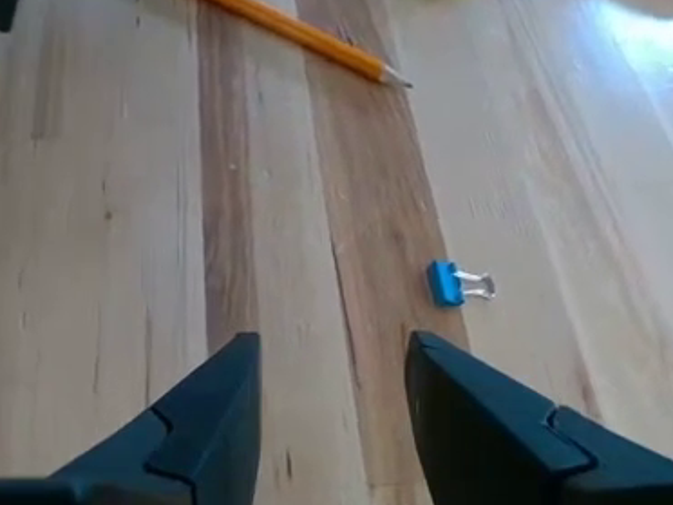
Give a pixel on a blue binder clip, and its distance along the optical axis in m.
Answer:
(458, 283), 0.210 m

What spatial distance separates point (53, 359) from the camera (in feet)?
0.523

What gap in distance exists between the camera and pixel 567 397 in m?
0.206

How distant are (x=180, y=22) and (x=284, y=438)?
0.553 feet

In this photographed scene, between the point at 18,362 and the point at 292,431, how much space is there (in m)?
0.079

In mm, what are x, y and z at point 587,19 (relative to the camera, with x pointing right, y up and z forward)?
(133, 125, 326)

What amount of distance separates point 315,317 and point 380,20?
154mm

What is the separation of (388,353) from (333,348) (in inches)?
0.72

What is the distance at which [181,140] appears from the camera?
208 millimetres

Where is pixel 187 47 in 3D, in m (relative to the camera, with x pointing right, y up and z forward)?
(-0.059, 0.081, 0.230)

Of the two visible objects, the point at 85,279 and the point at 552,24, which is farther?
the point at 552,24

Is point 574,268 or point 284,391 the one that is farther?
point 574,268

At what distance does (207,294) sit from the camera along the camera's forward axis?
0.183 m

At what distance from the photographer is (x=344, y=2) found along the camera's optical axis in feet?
0.895

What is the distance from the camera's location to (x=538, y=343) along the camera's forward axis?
21.3 centimetres

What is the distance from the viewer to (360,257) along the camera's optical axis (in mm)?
208

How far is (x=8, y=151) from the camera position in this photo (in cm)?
18.5

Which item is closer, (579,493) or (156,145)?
(579,493)
